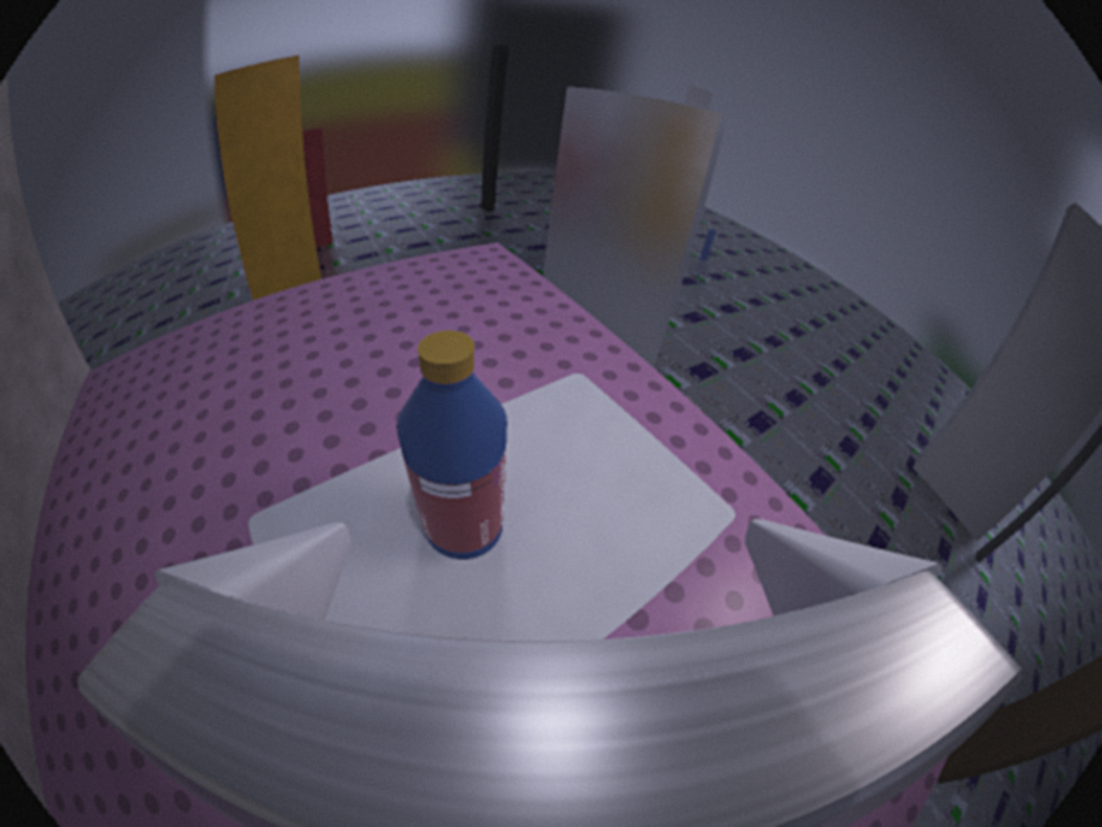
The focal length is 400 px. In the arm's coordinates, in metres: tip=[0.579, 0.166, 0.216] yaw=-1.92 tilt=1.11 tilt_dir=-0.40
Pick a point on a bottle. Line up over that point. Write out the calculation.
Bottle: at (455, 448)
Where the gripper would land if lowered vertically: (515, 667)
Offset right in the picture ~ -0.042 m
Offset up in the picture ~ 0.092 m
Picture right, in the arm's axes = (cos(yaw), sin(yaw)) = (cos(-1.92), sin(-1.92)) = (-0.342, -0.940)
Picture up, in the arm's axes = (-sin(yaw), cos(yaw)) = (0.940, -0.342)
Move = offset right * picture right + offset up * picture up = -0.042 * (-0.342, -0.940) + 0.092 * (0.940, -0.342) = (0.101, 0.008) m
New position = tip + move = (0.579, 0.166) + (0.101, 0.008) = (0.680, 0.174) m
Length of the move = sqrt(0.101**2 + 0.008**2) = 0.101 m
Already lined up (within 0.02 m)? 0.101 >= 0.02, so no
